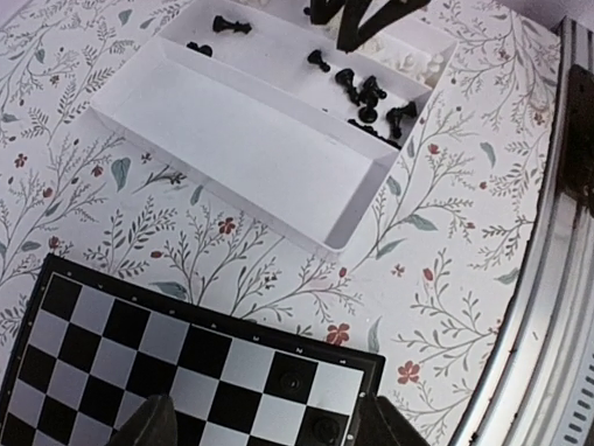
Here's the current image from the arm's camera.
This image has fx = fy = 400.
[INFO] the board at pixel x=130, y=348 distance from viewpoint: 26.5 centimetres.
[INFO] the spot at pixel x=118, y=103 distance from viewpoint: 35.3 centimetres.
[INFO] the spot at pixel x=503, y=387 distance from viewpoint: 27.6 centimetres.
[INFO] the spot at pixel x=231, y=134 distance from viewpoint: 34.7 centimetres.
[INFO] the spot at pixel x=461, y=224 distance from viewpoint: 32.4 centimetres.
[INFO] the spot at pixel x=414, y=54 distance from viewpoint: 37.3 centimetres.
